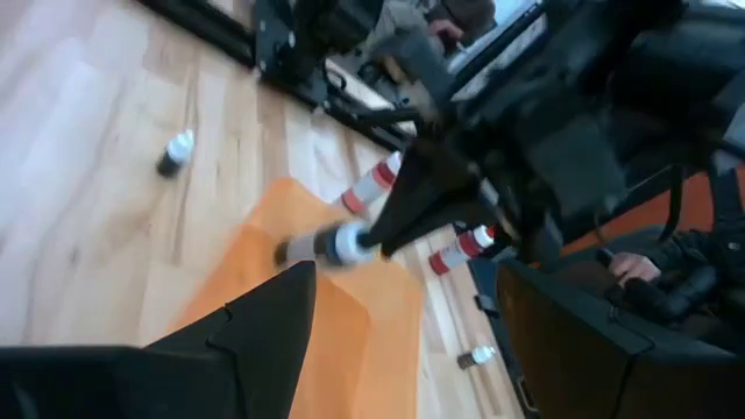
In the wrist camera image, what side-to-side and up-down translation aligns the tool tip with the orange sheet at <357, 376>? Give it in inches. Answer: 1.1 inches left and 8.4 inches down to line up with the orange sheet at <357, 376>.
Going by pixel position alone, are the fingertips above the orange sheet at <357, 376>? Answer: Yes.
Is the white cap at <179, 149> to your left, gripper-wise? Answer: yes
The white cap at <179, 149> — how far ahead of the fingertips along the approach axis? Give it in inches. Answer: It's 8.5 inches.
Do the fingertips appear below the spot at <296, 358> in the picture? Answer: No.
